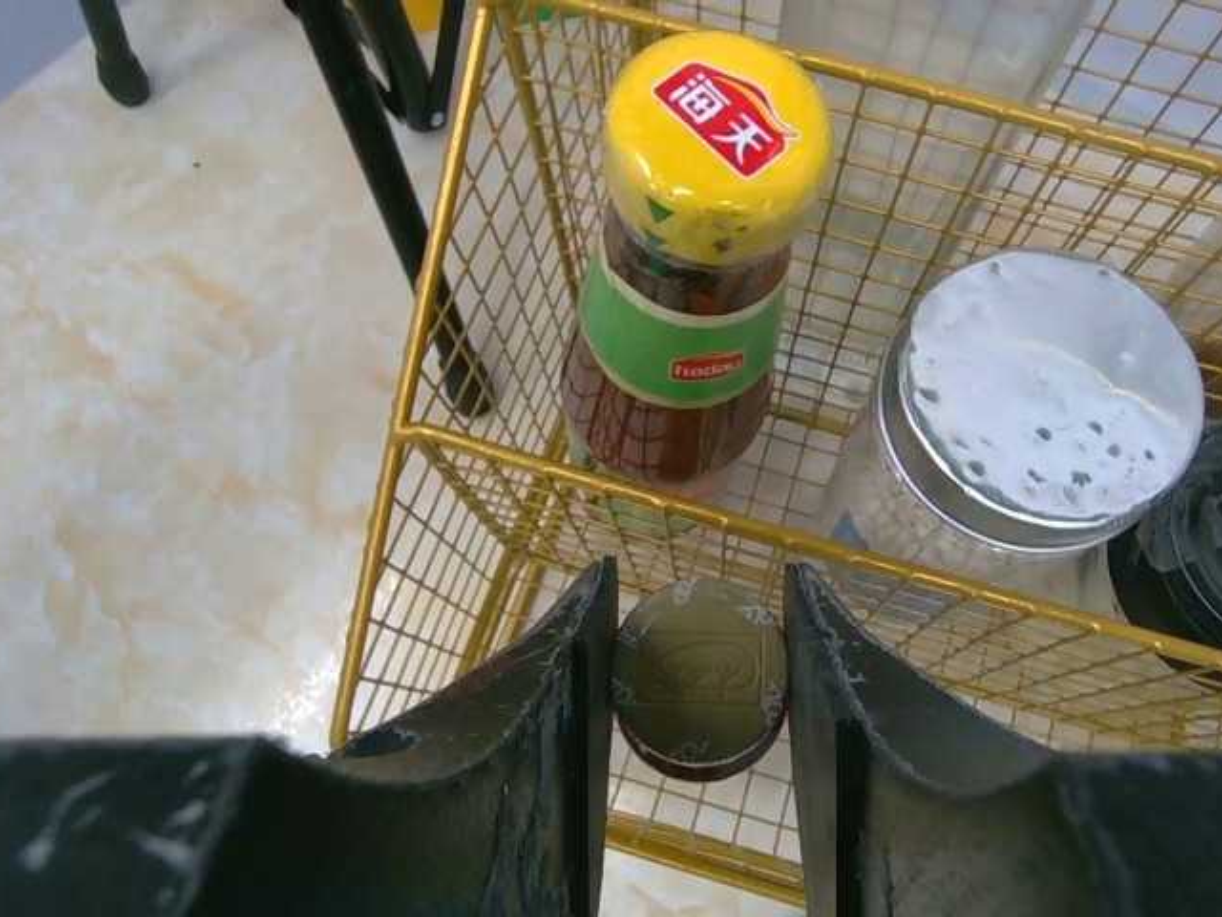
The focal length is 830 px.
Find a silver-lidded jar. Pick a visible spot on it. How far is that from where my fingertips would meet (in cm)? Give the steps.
Where the fingertips would meet: at (705, 578), depth ≈ 14.9 cm
Silver-lidded jar: at (1022, 440), depth ≈ 14.6 cm
Forward = object depth − fingertip depth = 14.6 − 14.9 = -0.3 cm
Right of the fingertips ≈ 5.6 cm
Down from the fingertips ≈ -2.5 cm
Total distance = √(forward² + right² + down²) = √((-0.3)² + 5.6² + (-2.5)²) = 6.1 cm
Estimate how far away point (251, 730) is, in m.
0.300
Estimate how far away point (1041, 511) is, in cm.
14.3
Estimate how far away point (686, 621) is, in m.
0.112
